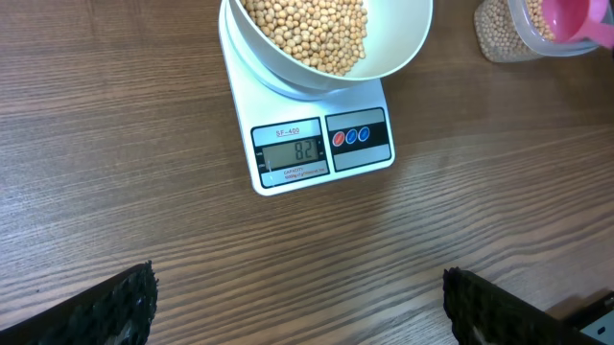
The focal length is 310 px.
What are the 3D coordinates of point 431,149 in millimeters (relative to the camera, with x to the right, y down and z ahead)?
(142, -28, 361)

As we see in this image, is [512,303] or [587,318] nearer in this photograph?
[512,303]

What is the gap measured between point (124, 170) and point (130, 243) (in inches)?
2.38

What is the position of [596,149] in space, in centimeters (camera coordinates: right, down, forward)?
(43.3, -3.7, 46.4)

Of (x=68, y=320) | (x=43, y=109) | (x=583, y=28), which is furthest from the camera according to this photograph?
(x=583, y=28)

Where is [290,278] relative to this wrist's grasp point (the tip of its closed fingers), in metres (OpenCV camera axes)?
(-0.016, 0.064, 0.194)

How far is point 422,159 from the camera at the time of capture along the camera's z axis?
0.355 m

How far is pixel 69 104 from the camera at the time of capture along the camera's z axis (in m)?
0.247

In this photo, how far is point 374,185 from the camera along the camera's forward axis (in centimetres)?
33.0

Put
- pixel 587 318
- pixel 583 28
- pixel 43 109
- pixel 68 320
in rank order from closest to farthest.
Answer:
pixel 68 320
pixel 43 109
pixel 583 28
pixel 587 318

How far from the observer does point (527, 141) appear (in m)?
0.417

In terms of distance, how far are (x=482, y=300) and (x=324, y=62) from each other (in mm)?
228

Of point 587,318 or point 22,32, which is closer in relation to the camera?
point 22,32

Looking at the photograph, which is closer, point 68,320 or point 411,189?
point 68,320

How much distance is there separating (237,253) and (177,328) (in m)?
0.075

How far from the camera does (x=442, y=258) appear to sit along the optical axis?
1.141 ft

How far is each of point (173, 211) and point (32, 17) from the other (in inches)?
7.46

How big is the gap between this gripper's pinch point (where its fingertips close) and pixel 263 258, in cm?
19.7

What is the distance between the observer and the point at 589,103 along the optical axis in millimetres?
473

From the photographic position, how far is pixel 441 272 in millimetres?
346

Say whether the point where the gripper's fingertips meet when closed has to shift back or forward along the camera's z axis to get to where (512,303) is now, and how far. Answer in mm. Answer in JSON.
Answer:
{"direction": "back", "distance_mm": 24}

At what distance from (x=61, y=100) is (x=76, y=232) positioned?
4.17 inches

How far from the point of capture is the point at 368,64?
0.932 feet

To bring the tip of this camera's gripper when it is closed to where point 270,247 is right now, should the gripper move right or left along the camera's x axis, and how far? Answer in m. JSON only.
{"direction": "left", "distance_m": 0.035}

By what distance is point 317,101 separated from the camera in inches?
11.58

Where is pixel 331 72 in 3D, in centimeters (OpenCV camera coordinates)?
(2.0, -8.8, 27.0)

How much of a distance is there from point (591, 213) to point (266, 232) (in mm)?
472
